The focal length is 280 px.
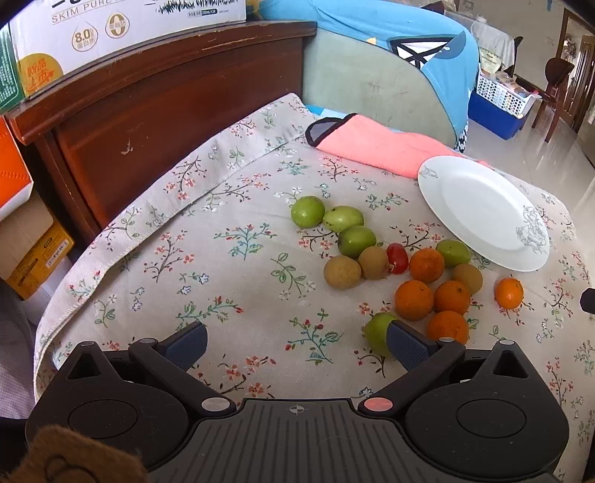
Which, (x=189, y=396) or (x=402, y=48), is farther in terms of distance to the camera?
(x=402, y=48)

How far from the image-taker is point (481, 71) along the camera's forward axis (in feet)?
3.781

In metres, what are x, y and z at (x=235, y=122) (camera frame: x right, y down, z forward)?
(-0.091, -0.196, 0.364)

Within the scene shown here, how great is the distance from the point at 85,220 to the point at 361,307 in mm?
288

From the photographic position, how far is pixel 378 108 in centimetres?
45.5

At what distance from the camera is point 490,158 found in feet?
3.638

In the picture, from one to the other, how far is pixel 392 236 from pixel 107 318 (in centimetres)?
28.0

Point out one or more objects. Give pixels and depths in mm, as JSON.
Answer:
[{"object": "green fruit", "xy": [378, 328], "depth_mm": 181}, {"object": "red cherry tomato", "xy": [397, 258], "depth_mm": 228}, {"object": "floral cloth", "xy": [238, 268], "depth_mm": 238}, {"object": "wooden headboard", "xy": [148, 111], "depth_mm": 234}, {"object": "pink towel", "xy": [386, 147], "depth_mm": 342}, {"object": "white empty plate", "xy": [479, 211], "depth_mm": 292}]

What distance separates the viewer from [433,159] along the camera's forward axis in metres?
0.336

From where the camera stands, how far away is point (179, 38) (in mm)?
210

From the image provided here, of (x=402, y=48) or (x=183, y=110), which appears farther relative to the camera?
(x=402, y=48)

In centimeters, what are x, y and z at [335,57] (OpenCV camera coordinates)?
(7.0, -37.3, 41.8)

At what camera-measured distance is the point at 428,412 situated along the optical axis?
5.4 cm

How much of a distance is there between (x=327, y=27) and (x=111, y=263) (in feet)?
1.677

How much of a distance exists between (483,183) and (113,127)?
47.1 centimetres

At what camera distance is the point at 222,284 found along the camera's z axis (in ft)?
0.745

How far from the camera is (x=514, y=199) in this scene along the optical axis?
0.310m
